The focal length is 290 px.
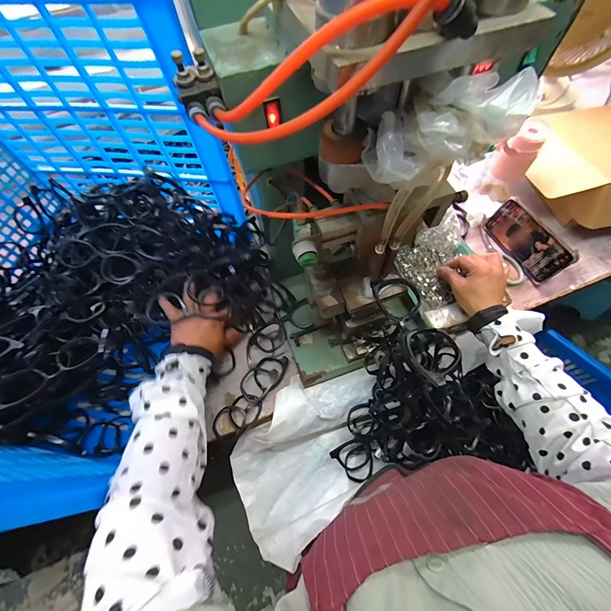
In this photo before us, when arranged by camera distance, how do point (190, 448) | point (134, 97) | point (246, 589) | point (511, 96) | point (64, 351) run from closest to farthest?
point (511, 96) → point (190, 448) → point (134, 97) → point (64, 351) → point (246, 589)

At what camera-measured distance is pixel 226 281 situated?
1.532 feet

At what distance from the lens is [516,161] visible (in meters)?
0.58

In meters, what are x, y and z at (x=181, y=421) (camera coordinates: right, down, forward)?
(-0.141, 0.132, 0.330)

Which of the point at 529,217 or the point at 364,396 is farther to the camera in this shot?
the point at 529,217

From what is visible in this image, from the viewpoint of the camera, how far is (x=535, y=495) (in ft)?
0.79

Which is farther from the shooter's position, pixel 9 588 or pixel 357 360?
pixel 9 588

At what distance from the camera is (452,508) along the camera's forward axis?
245mm

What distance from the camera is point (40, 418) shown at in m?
0.44

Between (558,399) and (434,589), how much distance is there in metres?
0.27

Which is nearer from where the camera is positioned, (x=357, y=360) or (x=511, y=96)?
(x=511, y=96)

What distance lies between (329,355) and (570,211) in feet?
1.93

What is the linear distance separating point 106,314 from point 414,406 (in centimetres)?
50.3

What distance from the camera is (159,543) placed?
0.22 m

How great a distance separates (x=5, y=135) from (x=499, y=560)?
2.747 ft

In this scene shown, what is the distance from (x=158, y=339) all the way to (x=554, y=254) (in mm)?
720

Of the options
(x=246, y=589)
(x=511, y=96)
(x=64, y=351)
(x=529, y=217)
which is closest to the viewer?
(x=511, y=96)

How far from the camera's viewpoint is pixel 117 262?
1.547 feet

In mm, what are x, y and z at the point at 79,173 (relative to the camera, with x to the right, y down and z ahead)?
(-416, -244, 533)

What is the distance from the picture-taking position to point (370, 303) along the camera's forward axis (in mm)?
357

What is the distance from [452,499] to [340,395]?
234 millimetres

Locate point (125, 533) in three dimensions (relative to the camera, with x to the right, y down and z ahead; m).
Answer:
(-0.146, 0.185, 0.235)

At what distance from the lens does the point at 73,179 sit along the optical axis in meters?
0.55
